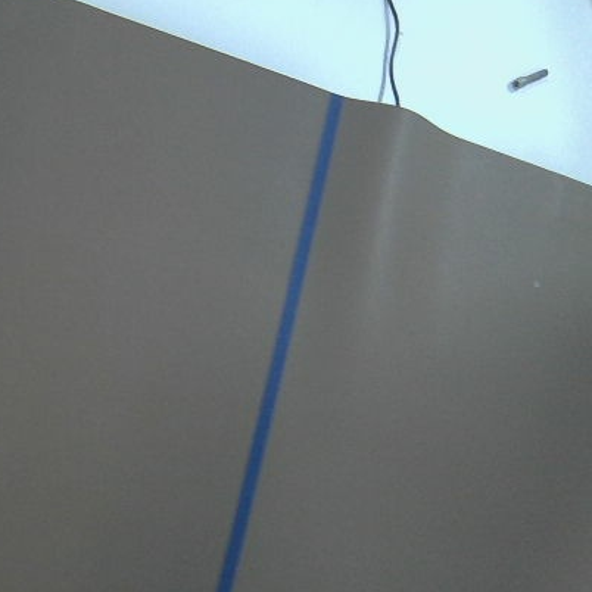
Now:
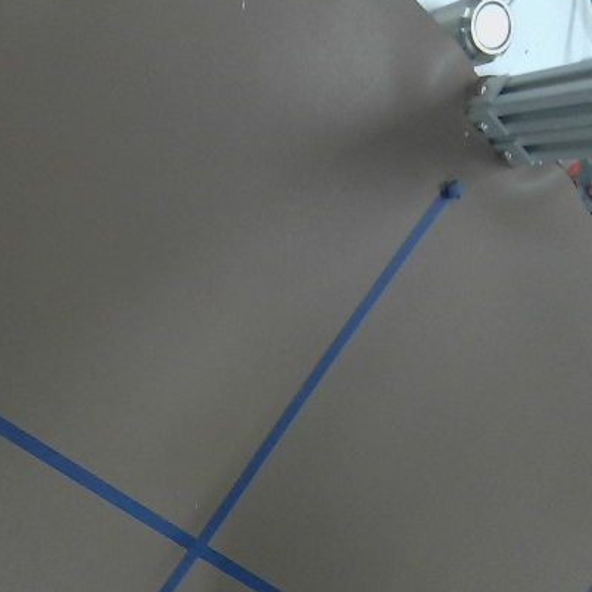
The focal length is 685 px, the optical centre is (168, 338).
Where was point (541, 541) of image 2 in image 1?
out of view
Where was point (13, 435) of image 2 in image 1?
out of view
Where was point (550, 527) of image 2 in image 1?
out of view
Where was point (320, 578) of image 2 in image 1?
out of view
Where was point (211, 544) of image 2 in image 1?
out of view
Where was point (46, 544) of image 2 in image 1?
out of view
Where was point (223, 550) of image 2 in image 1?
out of view
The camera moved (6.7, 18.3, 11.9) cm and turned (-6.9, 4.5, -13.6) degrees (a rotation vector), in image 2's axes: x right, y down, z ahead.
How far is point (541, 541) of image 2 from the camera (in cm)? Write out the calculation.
In image 1: out of view, so can't triangulate
Depth ≈ 62.6 cm
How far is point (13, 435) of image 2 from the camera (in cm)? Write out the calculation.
In image 1: out of view, so can't triangulate
Depth ≈ 41.4 cm
